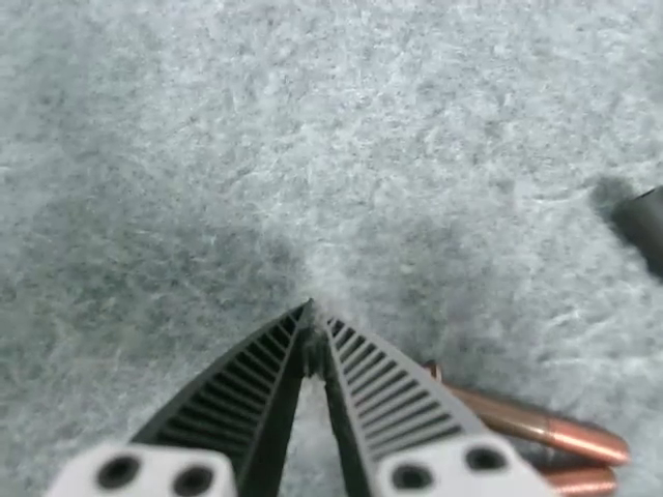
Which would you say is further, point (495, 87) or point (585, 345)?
point (495, 87)

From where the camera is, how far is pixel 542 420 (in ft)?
0.47

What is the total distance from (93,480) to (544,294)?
141mm

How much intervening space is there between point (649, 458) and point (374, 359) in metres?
0.11

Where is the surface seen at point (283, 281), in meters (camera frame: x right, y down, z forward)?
(-0.016, 0.011, 0.156)

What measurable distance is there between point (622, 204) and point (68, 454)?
0.657 ft

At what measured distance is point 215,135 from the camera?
16.7cm

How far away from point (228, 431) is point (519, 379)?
0.10 m

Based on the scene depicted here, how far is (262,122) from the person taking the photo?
0.552ft

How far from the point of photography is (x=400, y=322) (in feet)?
0.51

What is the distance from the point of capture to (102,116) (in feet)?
0.55

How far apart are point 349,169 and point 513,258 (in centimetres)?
6.5

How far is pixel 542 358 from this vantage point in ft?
0.51

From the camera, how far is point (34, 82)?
0.17m

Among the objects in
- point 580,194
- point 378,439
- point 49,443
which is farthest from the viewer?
point 580,194

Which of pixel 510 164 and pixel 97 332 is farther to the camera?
pixel 510 164

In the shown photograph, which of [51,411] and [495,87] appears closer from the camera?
[51,411]

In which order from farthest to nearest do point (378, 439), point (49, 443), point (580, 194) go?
1. point (580, 194)
2. point (49, 443)
3. point (378, 439)

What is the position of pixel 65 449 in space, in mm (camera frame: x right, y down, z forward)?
(-79, 61, 141)

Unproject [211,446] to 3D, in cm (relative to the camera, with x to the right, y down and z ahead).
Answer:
(-2.1, 3.5, 8.4)

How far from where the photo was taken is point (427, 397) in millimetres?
91

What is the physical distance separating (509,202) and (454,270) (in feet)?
0.11

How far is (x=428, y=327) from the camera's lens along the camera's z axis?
0.15m
